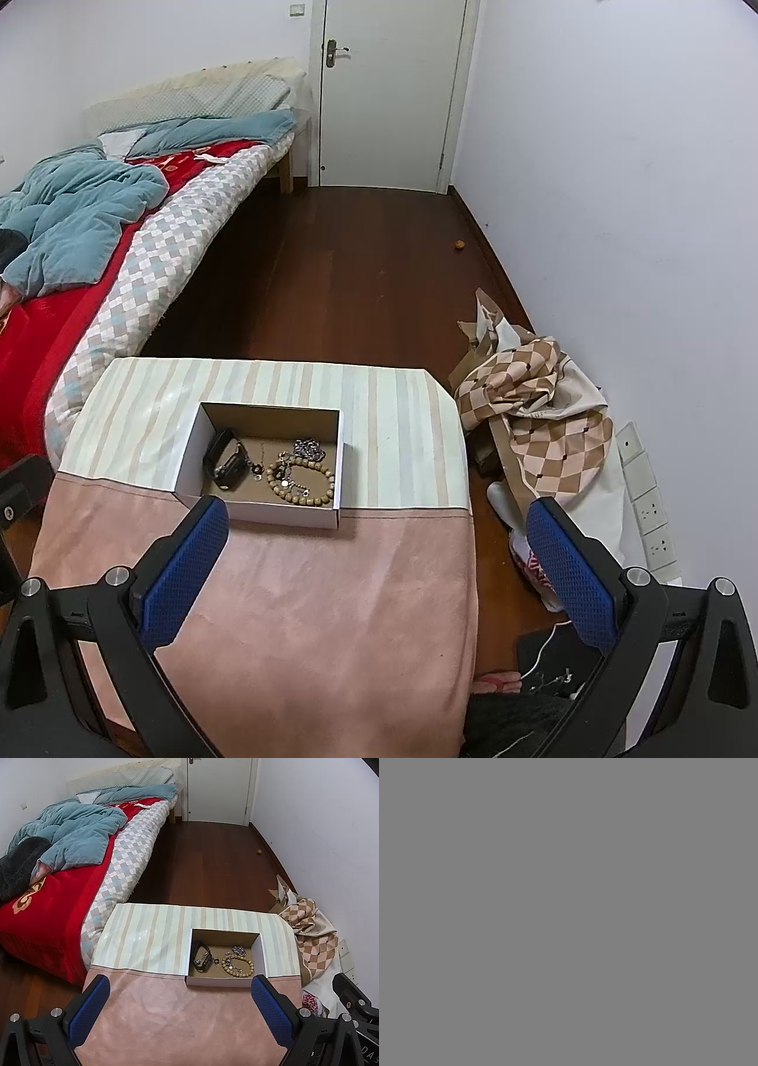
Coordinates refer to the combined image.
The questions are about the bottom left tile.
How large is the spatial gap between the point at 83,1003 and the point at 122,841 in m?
0.842

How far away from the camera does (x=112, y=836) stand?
2.432 feet

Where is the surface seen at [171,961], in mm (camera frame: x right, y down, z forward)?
(-45, 126, 418)

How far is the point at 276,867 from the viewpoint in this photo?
148.3 cm

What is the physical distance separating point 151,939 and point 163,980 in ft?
0.393

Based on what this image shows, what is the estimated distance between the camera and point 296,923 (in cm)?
74.8

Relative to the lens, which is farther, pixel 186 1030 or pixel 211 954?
pixel 211 954

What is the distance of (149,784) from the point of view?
158.9 cm

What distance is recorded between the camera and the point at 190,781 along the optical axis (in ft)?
5.610

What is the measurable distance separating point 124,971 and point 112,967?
0.039 meters

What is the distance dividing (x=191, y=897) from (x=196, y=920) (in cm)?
70.3

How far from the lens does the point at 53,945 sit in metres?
0.417

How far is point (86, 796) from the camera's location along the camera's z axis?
1482mm

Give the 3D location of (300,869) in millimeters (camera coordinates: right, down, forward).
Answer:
(858, -343, 1107)

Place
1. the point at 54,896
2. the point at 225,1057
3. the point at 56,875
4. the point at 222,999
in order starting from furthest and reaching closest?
1. the point at 56,875
2. the point at 54,896
3. the point at 222,999
4. the point at 225,1057

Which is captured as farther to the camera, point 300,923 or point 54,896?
point 300,923

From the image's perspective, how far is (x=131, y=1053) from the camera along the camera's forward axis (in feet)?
0.869

